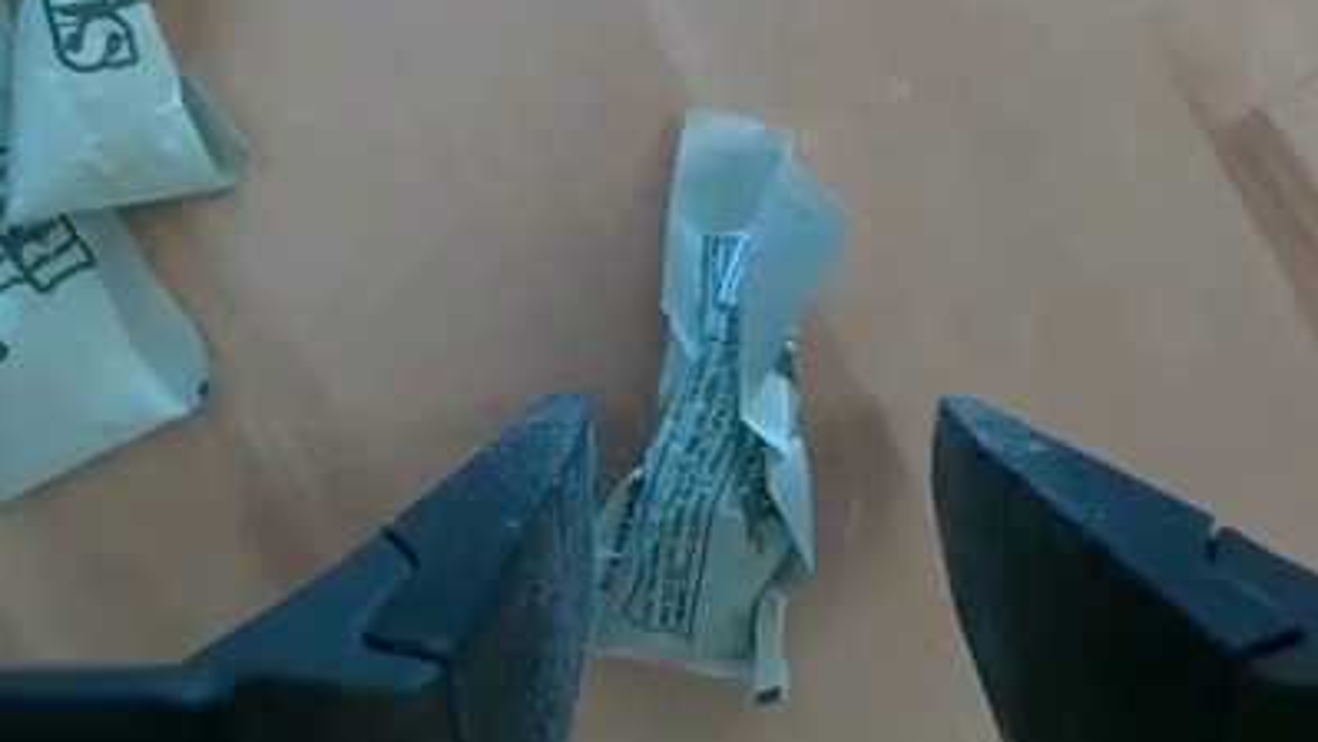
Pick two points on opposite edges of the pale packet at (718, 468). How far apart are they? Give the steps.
Real span ≈ 5.6 cm
Endpoints: (681, 665), (782, 131)
Apparent span = √((782 − 681)² + (665 − 131)²) = 543 px
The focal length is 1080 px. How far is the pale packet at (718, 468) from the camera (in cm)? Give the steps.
Distance from the camera = focal length × real span ÷ apparent span = 1080 × 5.6 ÷ 543 = 11.1 cm
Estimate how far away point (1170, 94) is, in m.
0.111
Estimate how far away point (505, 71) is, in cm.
11.2
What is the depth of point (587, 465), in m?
0.098
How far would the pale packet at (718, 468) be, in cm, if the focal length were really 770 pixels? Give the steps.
Distance from the camera = focal length × real span ÷ apparent span = 770 × 5.6 ÷ 543 = 7.9 cm
